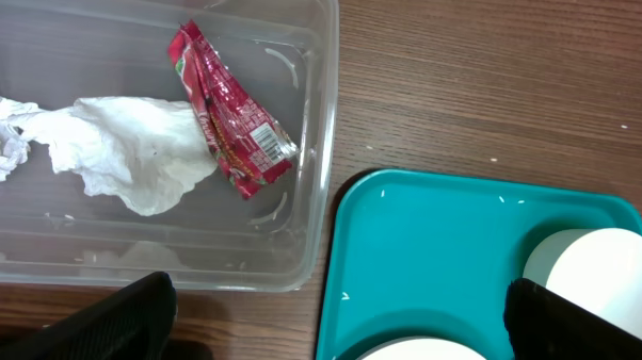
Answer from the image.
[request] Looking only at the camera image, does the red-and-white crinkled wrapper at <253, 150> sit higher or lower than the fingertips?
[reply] higher
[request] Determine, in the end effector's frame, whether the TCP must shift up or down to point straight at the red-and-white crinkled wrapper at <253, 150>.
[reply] down
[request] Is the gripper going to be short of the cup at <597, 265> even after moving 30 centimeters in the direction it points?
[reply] no
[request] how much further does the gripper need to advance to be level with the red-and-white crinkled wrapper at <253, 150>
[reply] 18.6 centimeters
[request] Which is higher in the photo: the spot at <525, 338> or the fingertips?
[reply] the fingertips
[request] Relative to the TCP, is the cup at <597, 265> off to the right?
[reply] yes
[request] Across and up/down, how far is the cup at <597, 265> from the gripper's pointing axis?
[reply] 24.3 centimeters to the right, 15.3 centimeters down
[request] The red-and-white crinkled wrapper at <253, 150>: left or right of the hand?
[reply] left
